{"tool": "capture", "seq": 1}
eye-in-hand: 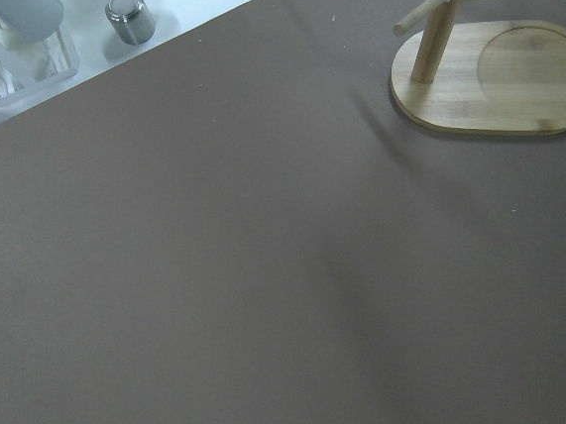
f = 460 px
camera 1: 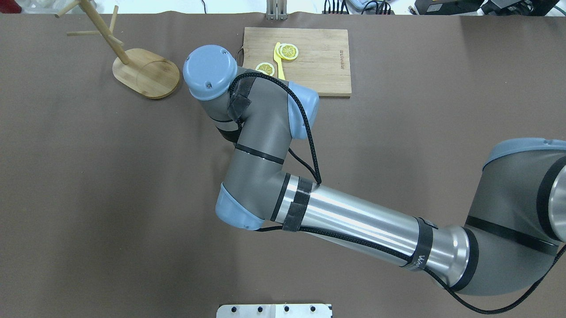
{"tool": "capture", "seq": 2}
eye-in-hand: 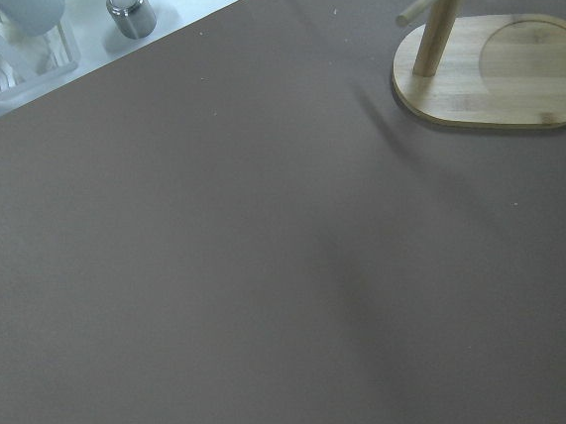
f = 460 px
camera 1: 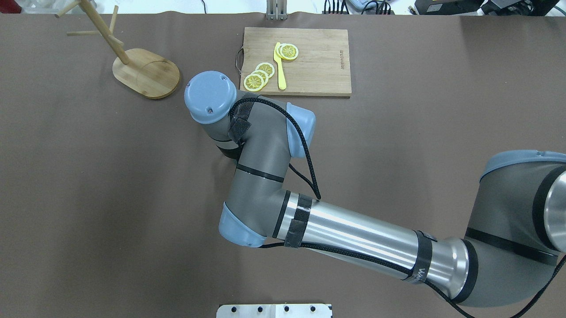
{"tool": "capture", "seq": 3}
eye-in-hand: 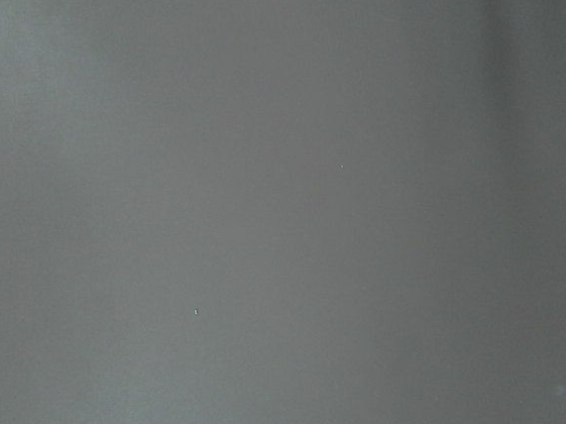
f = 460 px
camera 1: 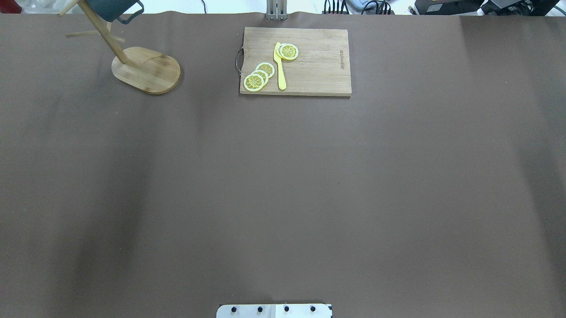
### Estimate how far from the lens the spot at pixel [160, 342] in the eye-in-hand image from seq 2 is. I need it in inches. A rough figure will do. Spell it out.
seventeen inches

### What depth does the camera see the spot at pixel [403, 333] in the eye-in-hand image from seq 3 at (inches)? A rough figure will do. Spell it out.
fourteen inches

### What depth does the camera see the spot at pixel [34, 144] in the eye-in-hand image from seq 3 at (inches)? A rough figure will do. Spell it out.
fifteen inches

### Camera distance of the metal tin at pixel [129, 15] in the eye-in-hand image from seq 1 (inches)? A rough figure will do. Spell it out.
twenty-five inches

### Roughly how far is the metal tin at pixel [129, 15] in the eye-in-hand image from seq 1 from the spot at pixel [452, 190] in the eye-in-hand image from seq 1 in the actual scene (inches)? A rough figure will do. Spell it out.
nineteen inches

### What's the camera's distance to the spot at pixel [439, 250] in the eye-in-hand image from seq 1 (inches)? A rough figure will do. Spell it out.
eighteen inches

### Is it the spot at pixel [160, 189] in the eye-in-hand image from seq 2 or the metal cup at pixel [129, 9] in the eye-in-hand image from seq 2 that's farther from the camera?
the metal cup at pixel [129, 9] in the eye-in-hand image from seq 2

